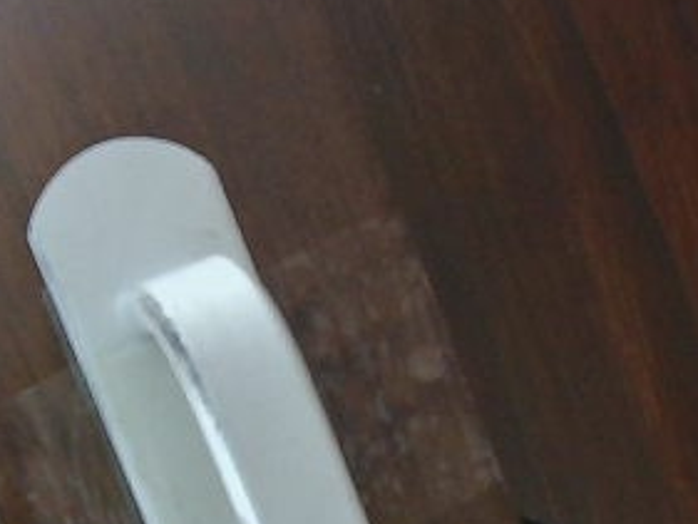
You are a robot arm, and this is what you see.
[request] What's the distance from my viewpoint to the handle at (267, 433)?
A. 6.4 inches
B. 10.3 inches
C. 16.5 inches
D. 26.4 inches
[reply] A.
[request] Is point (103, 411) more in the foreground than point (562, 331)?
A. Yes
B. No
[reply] A.
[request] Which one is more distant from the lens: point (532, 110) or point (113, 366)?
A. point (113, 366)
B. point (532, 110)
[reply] B.
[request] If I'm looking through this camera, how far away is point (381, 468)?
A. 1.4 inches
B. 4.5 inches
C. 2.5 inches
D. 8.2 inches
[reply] D.
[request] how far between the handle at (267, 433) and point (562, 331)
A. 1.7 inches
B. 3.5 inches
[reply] B.
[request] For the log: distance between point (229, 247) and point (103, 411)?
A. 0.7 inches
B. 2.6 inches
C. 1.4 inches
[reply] C.
